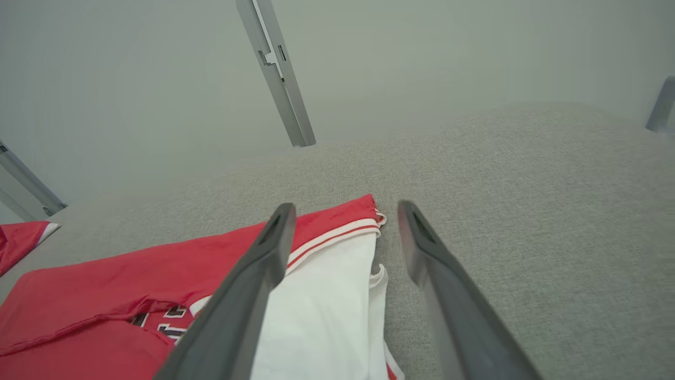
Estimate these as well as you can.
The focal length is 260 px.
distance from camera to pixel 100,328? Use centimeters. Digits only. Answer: 21.6
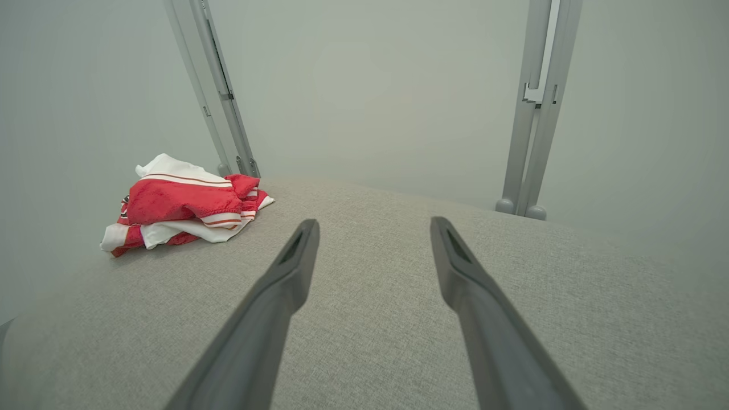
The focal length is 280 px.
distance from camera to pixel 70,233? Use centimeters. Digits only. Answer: 76.3
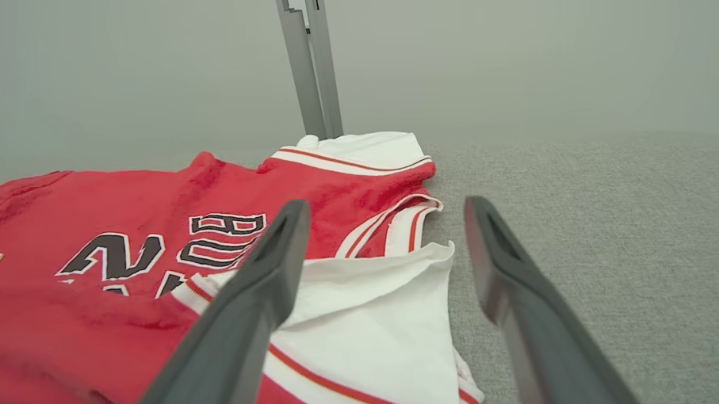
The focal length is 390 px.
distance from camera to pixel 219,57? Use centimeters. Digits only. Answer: 68.4
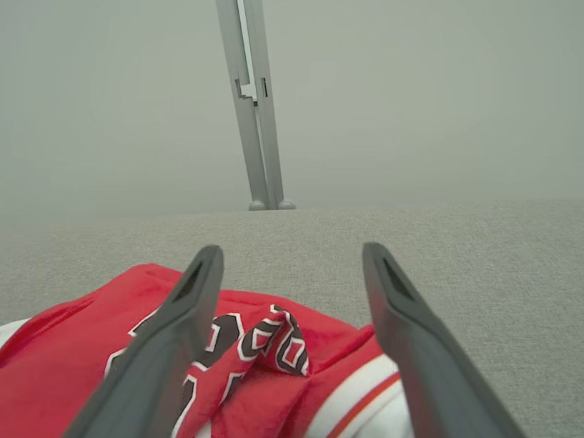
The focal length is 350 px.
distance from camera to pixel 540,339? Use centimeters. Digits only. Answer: 25.9
